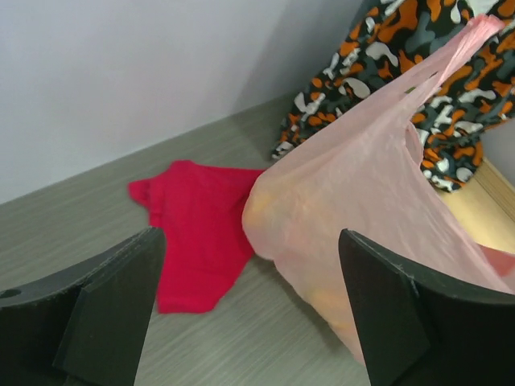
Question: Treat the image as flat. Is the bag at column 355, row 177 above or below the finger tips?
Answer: above

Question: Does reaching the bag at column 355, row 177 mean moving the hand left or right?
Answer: right

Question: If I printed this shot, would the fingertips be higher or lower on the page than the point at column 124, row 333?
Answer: higher

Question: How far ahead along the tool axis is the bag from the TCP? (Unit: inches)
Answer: approximately 5.2 inches

